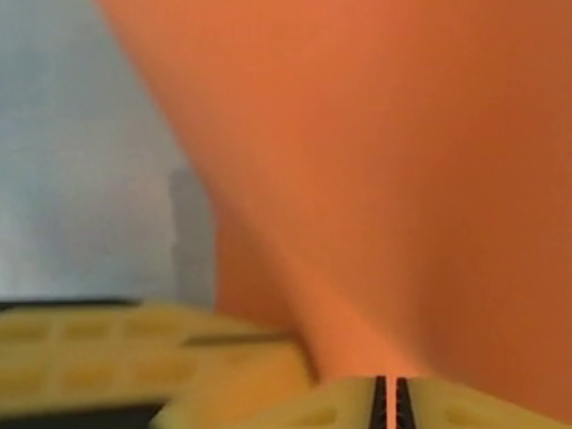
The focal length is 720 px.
Prompt: How far are the surface at (140, 48) and the surface at (400, 349) from each other, in centimetres? Number only.
Response: 8.0

Prompt: At what distance from the camera does the surface at (140, 48) appear, in centimetres? Number only.
Response: 15.0

Prompt: Could you work out the distance between the surface at (532, 329) and the surface at (373, 92), in centimetres? Number only.
Response: 4.3

Prompt: distance the surface at (76, 413) and the surface at (345, 33)
[centimetres] Number only.
Response: 6.9

Prompt: How far back from the lens is the surface at (400, 349), in centimetres? Number only.
Response: 12.4

